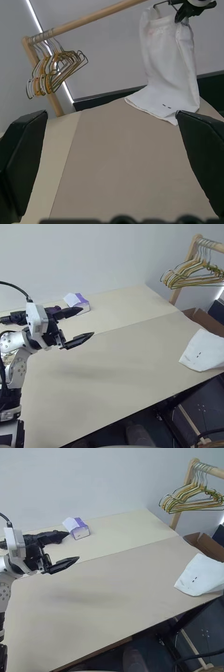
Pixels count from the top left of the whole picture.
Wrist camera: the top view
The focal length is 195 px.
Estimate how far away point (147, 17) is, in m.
0.601
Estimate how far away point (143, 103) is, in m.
0.627
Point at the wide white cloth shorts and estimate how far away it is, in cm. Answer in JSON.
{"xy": [169, 71], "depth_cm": 61.2}
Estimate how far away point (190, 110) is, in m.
0.495
